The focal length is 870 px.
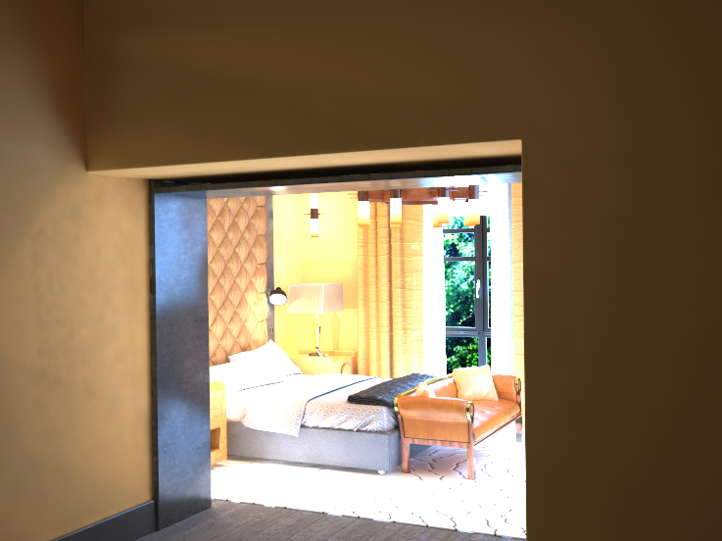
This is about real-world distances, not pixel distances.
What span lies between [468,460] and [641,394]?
3080 millimetres

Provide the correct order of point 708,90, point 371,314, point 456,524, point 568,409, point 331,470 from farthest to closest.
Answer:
point 371,314
point 331,470
point 456,524
point 568,409
point 708,90

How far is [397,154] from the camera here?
4.32 meters

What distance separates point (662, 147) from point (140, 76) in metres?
2.74

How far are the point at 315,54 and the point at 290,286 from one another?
496 centimetres

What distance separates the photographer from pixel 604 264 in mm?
3726

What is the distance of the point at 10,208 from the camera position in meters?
4.36

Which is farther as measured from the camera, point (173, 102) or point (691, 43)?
point (173, 102)

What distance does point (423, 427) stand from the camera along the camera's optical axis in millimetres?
6737

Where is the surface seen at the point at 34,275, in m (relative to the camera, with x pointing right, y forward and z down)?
(-1.72, 4.52, 0.03)

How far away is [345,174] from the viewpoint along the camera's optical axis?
5.31m

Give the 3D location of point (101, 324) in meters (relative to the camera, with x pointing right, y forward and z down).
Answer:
(-1.50, 4.98, 0.31)

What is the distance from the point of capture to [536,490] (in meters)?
3.86

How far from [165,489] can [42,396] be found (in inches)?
48.6

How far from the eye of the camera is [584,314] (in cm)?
376

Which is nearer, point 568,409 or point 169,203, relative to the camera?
point 568,409

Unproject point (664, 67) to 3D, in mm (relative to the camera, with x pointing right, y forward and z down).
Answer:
(1246, 3615, -836)

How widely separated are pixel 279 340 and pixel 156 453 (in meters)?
3.95

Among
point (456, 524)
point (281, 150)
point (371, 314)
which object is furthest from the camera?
point (371, 314)

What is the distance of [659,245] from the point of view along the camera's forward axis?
3.64 meters

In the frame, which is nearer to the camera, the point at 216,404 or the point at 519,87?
the point at 519,87

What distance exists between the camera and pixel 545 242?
3.83 metres

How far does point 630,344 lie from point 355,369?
5.89m
